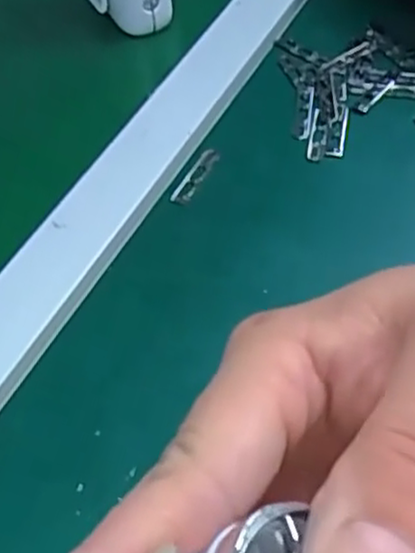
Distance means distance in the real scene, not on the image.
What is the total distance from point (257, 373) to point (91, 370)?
186 mm

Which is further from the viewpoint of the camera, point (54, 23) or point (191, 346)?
point (54, 23)

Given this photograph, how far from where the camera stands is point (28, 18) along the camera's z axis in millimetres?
507

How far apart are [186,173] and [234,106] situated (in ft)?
0.206

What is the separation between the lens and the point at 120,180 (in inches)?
15.55

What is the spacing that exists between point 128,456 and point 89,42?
1.036ft

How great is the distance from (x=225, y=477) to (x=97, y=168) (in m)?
0.293

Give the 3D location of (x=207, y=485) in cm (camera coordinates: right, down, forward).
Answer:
(0.0, 3.7, 13.0)

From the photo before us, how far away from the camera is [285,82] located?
1.452 ft

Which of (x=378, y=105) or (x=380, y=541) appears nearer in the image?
(x=380, y=541)

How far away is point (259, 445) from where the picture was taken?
0.137 metres

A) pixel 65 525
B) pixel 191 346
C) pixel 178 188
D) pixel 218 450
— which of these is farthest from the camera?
pixel 178 188

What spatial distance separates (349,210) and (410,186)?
40 millimetres

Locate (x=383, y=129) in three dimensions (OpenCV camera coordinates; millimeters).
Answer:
(102, -85, 413)

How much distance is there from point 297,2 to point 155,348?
0.287m

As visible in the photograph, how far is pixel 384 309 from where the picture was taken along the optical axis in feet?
0.489

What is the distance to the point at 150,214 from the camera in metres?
0.384

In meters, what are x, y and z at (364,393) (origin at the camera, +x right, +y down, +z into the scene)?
(0.032, 0.024, 0.148)

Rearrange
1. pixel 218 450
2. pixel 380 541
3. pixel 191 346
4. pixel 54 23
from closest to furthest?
pixel 380 541, pixel 218 450, pixel 191 346, pixel 54 23

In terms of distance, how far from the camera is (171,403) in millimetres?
311

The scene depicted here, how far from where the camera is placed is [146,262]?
0.363 m

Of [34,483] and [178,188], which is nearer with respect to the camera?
[34,483]

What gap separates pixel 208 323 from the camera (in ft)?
1.101
